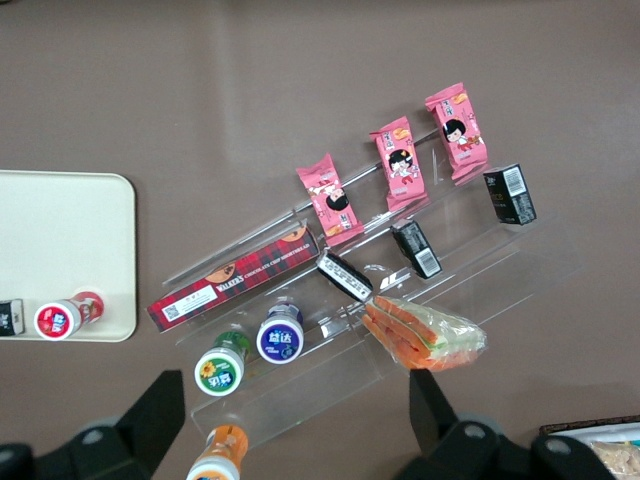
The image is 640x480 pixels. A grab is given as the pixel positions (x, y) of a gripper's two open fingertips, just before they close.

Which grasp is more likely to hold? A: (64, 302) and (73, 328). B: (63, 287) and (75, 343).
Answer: B

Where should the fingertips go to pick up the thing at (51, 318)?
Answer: [[58, 292], [80, 338]]

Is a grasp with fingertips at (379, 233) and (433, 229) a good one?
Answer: Yes

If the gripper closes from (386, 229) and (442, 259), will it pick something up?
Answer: Yes

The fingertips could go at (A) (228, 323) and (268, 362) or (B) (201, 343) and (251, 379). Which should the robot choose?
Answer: B

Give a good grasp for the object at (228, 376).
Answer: [[197, 348], [250, 379]]

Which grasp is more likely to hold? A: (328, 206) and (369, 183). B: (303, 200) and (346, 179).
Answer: B

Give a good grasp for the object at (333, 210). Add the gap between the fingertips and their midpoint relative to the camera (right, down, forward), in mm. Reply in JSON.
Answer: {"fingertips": [[297, 202], [352, 177]], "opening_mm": 88, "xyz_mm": [0, -74, 562]}

